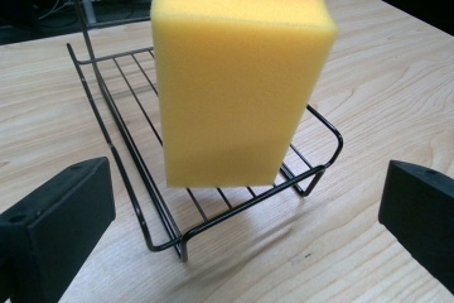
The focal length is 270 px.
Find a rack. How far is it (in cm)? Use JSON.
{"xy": [122, 72], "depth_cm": 29.6}
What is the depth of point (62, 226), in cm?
6.4
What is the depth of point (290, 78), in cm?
11.5
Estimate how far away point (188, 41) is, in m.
0.098
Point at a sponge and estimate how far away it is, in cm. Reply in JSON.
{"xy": [242, 49], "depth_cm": 10.3}
